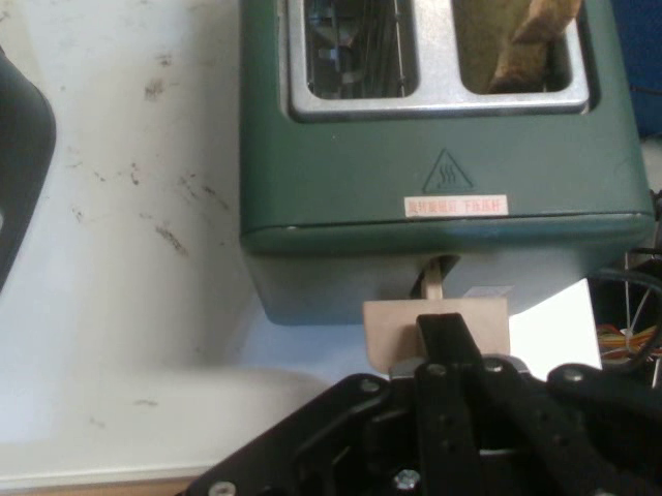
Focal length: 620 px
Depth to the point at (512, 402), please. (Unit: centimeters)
It's 12.1 centimeters away.
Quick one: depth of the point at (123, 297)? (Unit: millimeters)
Maybe 331 millimeters.
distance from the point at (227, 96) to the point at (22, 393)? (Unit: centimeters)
Estimated: 19.3 centimeters.
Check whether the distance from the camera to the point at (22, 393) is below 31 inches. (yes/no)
Yes
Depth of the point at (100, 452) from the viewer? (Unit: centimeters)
That's 30.8 centimeters.
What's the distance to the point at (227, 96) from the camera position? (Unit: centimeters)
The camera is 36.7 centimeters from the point at (227, 96).
